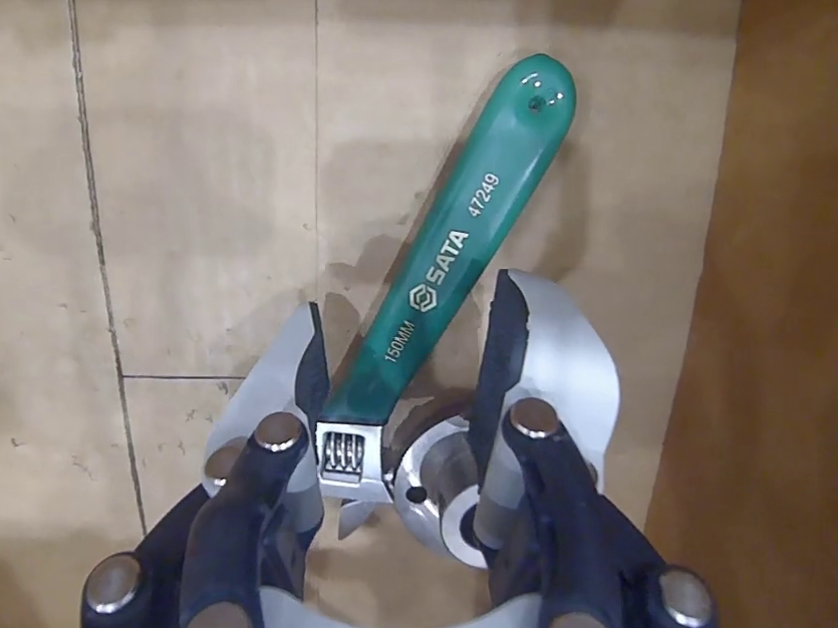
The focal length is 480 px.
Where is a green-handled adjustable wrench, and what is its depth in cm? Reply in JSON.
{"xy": [525, 121], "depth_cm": 11.6}
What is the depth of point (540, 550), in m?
0.07
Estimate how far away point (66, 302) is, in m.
0.14
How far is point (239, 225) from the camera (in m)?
0.13
